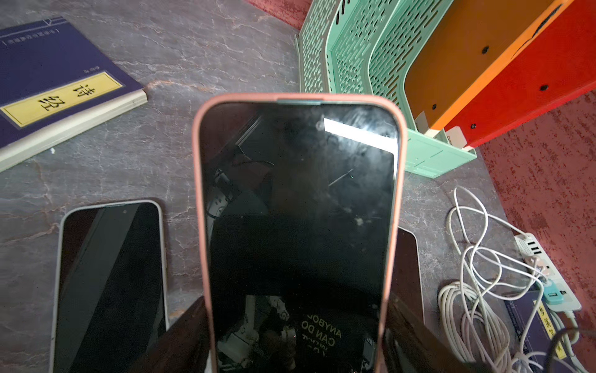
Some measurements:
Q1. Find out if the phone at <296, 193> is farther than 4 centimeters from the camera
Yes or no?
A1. Yes

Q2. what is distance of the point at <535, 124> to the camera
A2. 57.7 centimeters

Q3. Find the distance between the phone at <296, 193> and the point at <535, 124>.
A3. 84.6 centimeters

